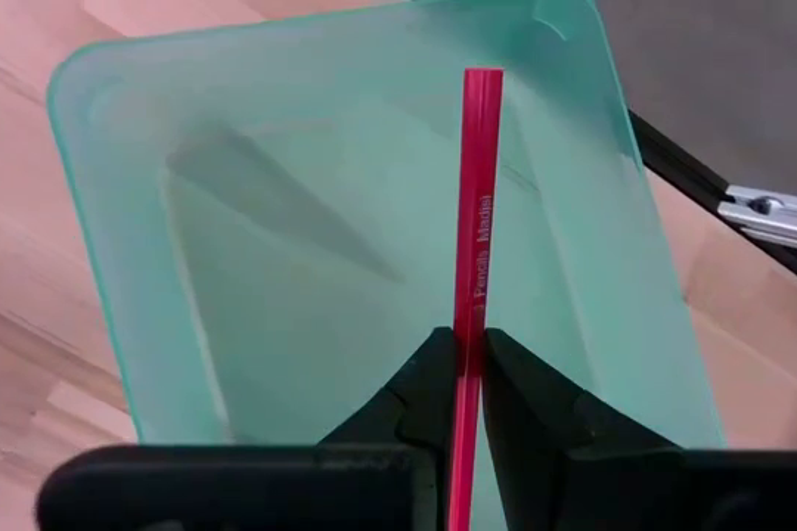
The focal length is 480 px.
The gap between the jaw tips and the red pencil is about 2.3 inches.
